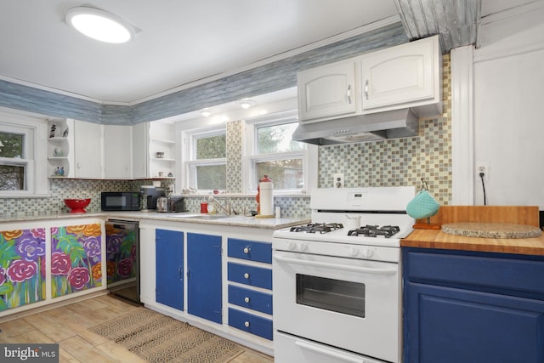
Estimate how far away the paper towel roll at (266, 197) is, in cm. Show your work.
Endpoints: (266, 182), (266, 216)
Real span ≈ 31.2 cm
Span in pixels = 216 - 182 = 34 px
Focal length ≈ 300 px
Depth = focal length × real span / span in pixels = 300 × 31.2 / 34 = 275.3 cm
